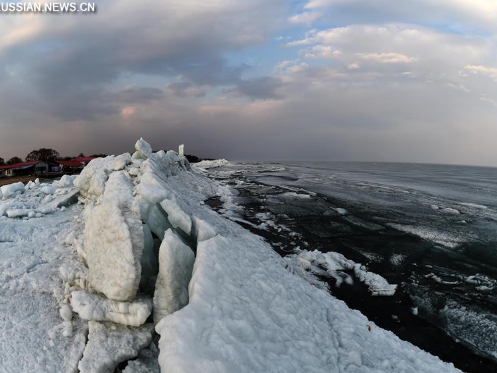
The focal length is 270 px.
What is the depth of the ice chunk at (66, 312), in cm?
426.2
